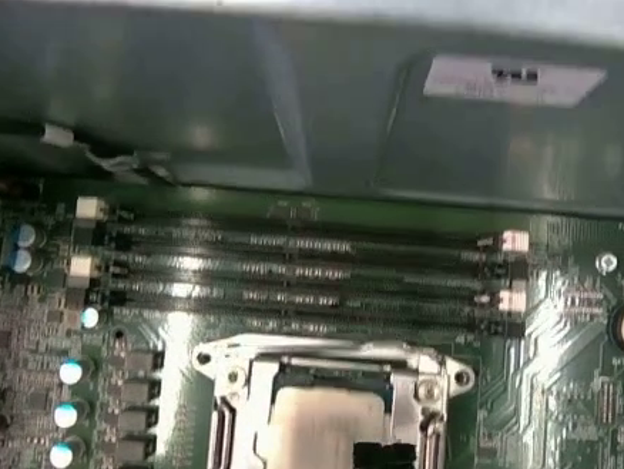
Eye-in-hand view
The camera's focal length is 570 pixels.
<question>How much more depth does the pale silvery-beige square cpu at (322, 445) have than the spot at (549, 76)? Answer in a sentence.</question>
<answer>The pale silvery-beige square cpu at (322, 445) sits deeper in the scene than the spot at (549, 76), by 9.6 cm.</answer>
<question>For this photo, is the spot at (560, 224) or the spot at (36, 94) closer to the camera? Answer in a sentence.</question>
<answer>Looking at the spot at (560, 224) and the spot at (36, 94), what sits nearer the lens is the spot at (36, 94).</answer>
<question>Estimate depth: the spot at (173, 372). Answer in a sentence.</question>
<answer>The distance from the camera to the spot at (173, 372) is 20.6 cm.</answer>
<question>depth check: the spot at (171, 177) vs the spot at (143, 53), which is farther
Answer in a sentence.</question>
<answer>Of the spot at (171, 177) and the spot at (143, 53), the more distant from the viewpoint is the spot at (171, 177).</answer>
